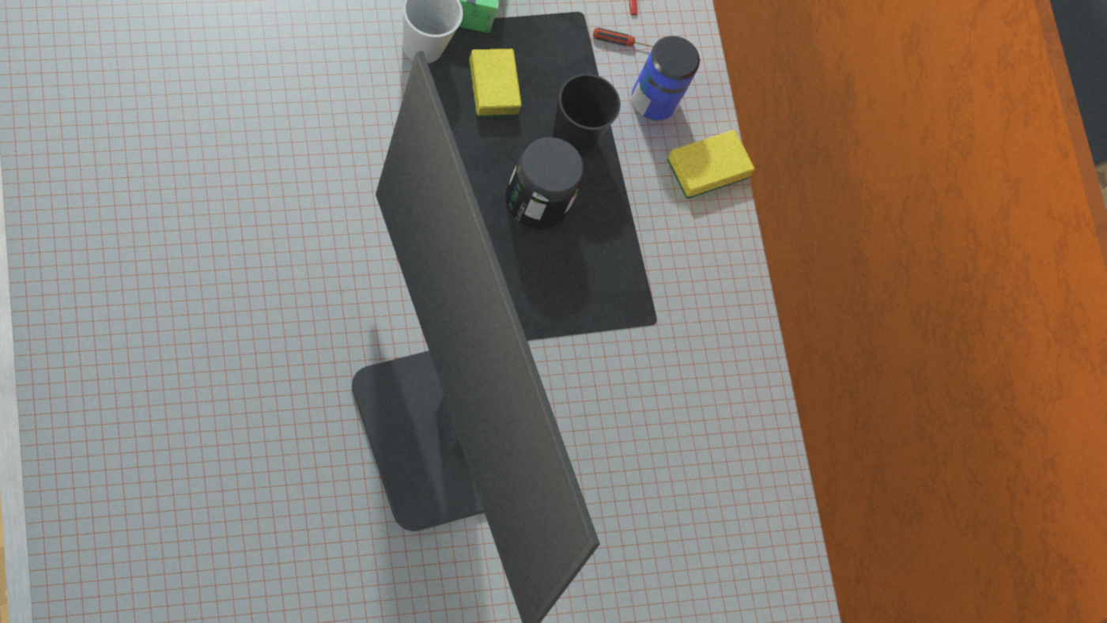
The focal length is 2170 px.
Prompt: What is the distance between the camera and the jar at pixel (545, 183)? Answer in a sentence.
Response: That's 274 centimeters.

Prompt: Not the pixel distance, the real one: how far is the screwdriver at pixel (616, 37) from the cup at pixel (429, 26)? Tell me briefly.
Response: 26 centimeters

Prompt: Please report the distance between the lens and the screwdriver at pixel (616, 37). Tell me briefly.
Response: Approximately 295 centimeters.

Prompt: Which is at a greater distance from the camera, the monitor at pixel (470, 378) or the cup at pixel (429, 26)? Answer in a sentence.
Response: The more distant is the cup.

